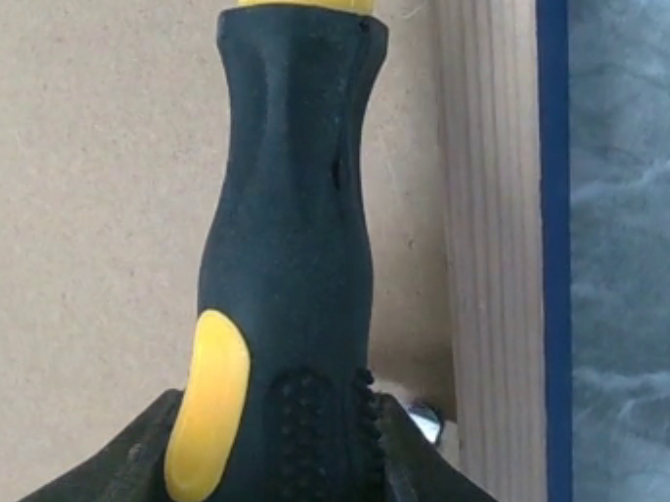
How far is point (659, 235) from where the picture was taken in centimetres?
13.4

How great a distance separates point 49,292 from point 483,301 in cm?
10.0

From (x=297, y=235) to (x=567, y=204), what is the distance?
0.175 ft

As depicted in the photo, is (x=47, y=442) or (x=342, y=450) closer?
(x=342, y=450)

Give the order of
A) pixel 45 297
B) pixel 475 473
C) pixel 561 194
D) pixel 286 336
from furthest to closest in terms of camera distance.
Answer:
1. pixel 45 297
2. pixel 475 473
3. pixel 561 194
4. pixel 286 336

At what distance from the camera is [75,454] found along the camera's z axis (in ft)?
0.678

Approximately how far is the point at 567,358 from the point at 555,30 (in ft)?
0.181

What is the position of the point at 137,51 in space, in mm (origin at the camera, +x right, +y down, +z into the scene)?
(-37, -37, 158)

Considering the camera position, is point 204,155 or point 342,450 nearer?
point 342,450

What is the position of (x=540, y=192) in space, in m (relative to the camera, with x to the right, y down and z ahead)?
(0.032, -0.009, 0.134)

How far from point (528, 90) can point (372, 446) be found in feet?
0.191

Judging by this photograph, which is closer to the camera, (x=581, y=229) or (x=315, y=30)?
(x=315, y=30)

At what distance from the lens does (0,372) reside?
0.209 meters

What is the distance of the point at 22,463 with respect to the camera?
0.218 m

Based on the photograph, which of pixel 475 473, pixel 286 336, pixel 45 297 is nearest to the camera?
pixel 286 336

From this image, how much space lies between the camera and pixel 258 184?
107 mm

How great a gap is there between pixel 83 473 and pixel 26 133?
9.8cm

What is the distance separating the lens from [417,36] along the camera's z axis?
13.9cm

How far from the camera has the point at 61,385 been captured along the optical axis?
20.0 centimetres

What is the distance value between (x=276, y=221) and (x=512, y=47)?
48mm

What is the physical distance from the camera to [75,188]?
17.7 cm

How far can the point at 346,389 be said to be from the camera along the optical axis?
10.7 cm

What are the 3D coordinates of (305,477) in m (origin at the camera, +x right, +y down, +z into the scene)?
(-0.004, 0.028, 0.103)
